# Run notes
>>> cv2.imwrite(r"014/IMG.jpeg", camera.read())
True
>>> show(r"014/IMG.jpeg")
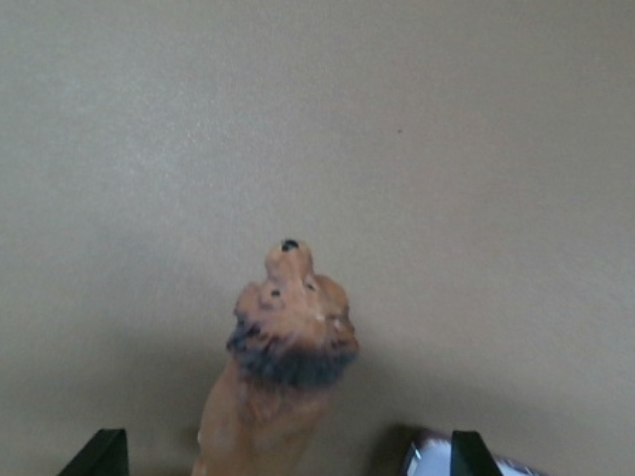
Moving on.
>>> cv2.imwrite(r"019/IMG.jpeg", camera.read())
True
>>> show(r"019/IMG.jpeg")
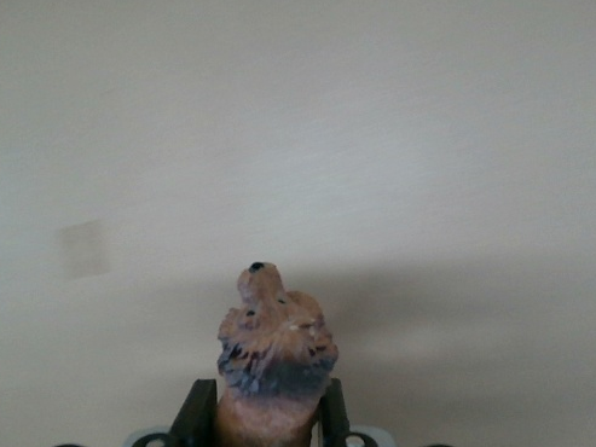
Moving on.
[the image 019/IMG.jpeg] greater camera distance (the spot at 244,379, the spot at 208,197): the spot at 208,197
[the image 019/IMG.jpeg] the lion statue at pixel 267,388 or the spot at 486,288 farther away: the spot at 486,288
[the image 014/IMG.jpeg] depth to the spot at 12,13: 189 millimetres
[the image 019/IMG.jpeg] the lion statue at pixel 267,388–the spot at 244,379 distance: 7 millimetres
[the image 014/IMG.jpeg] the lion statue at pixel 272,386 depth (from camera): 135 millimetres
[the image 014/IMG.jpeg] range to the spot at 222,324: 192 millimetres
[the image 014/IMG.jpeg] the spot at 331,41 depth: 199 millimetres
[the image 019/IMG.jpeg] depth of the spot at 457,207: 237 millimetres
